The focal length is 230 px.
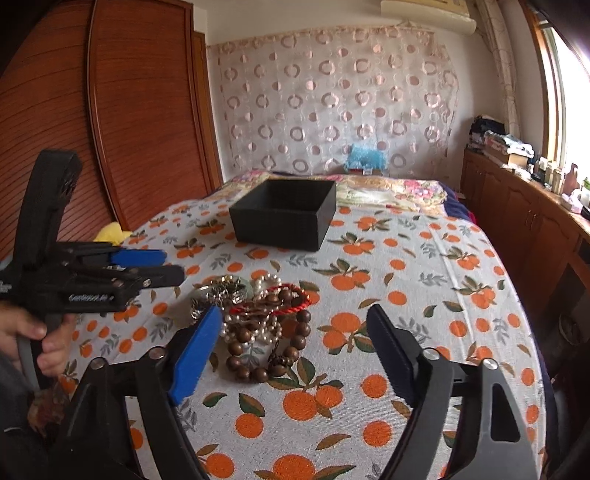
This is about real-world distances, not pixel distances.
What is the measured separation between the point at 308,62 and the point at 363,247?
2.042m

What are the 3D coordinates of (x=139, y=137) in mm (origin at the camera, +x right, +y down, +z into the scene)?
(-726, -526, 794)

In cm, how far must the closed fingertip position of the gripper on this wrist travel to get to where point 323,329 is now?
8.2

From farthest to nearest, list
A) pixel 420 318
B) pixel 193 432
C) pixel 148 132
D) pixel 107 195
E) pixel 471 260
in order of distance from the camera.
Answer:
pixel 148 132
pixel 107 195
pixel 471 260
pixel 420 318
pixel 193 432

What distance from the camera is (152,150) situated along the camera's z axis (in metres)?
0.891

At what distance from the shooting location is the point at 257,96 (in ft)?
5.902

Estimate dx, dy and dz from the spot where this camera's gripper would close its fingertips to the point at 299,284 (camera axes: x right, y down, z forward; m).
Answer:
(0.005, 0.002, 0.122)

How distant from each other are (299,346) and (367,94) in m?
2.090

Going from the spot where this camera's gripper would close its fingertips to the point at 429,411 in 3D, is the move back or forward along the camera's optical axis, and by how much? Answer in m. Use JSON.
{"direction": "back", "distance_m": 0.087}

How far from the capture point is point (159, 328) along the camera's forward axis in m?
0.207

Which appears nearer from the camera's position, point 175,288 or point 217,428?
point 217,428

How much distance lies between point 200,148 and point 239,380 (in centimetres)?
142.3

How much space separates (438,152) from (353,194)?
3.902 feet

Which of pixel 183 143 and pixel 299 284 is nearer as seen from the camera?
pixel 299 284

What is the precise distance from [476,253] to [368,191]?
1025 millimetres

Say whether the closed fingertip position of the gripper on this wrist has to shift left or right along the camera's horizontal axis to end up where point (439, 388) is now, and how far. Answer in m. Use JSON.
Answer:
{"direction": "right", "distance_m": 0.045}

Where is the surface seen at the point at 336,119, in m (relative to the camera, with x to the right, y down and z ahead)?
(0.382, -1.160, 1.782)

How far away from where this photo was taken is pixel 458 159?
157.5 cm

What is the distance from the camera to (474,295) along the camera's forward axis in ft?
0.648

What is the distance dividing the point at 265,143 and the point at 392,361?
228.7cm

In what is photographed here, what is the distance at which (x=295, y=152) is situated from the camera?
2.043 metres

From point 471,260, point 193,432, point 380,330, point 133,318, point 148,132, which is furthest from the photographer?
point 148,132

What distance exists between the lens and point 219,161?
2.259m

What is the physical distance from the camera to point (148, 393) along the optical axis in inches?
1.92

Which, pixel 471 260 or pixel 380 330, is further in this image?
pixel 471 260

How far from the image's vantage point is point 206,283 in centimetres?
26.4

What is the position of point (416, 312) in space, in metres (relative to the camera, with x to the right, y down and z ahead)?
(0.122, 0.063, 0.197)
